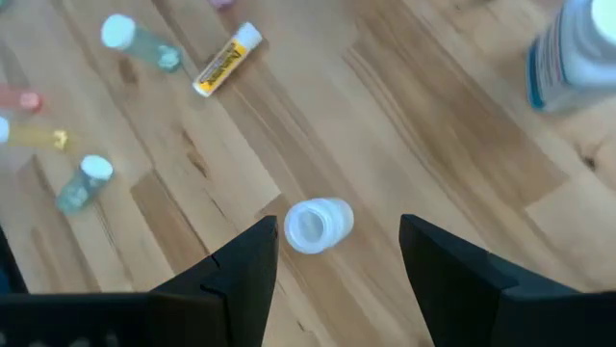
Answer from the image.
If someone pokes the right side of the small white bottle seen at (320, 217) from the camera's perspective, does it slide farther or closer with respect to the small white-capped bottle seen at (125, 37)? -> closer
From the viewpoint of someone standing in front of the camera but facing toward the lens, on which side, right or left, does the small white-capped bottle seen at (125, 37) sit relative to the small white bottle seen at (320, 217)? -> right
If the photo is cropped starting at the lower edge, would the small white-capped bottle seen at (125, 37) be removed before the small white bottle seen at (320, 217)? -> no
